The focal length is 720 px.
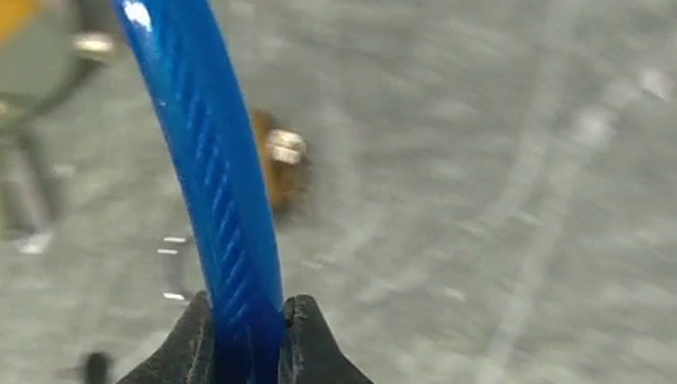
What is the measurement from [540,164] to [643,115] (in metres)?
0.053

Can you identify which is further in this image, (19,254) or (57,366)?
(19,254)

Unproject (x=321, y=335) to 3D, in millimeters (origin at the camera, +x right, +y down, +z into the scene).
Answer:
(-3, 23, 114)

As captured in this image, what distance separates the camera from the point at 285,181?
1.473 feet

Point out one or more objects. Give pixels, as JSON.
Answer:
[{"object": "cable", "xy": [196, 105]}]

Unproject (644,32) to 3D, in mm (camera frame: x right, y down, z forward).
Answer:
(148, -77, 361)

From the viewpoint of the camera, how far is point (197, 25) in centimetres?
9.9

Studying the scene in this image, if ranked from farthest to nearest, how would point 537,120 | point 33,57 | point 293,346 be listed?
1. point 33,57
2. point 537,120
3. point 293,346

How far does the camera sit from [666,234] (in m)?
0.339

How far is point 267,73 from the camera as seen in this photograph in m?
0.483

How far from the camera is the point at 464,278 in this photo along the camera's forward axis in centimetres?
38.5

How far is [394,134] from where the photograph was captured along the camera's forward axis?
423mm

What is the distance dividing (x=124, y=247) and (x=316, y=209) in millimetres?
171

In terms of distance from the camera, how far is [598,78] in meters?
0.369

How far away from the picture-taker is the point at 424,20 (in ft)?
1.400

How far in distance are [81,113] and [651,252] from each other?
1.439 ft

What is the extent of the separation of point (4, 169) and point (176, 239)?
187 millimetres

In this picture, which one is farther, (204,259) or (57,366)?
(57,366)
